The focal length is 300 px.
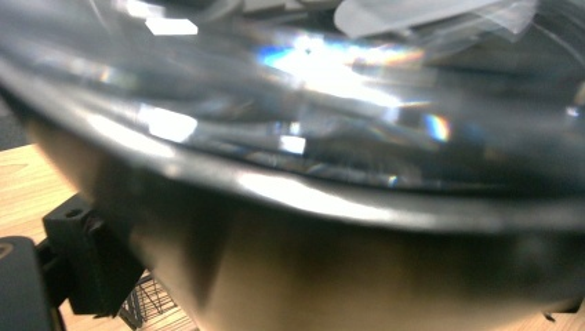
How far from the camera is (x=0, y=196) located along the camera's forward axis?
338mm

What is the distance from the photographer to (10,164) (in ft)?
1.211

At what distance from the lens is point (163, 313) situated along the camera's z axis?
0.267 meters

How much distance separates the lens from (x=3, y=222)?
31.7 cm

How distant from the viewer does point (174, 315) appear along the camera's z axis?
266 millimetres

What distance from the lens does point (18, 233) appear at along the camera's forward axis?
0.310 metres
